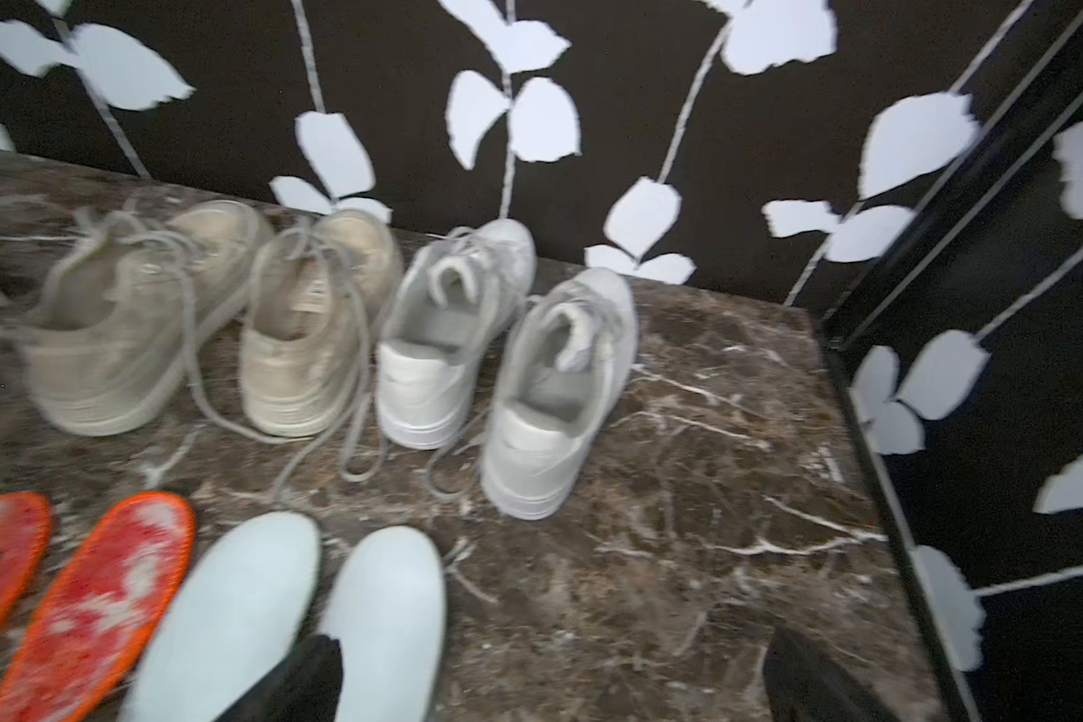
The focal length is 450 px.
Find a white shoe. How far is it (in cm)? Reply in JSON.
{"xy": [467, 284], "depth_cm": 35.4}
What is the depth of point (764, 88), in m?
0.426
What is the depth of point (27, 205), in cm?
46.8
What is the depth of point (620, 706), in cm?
31.3
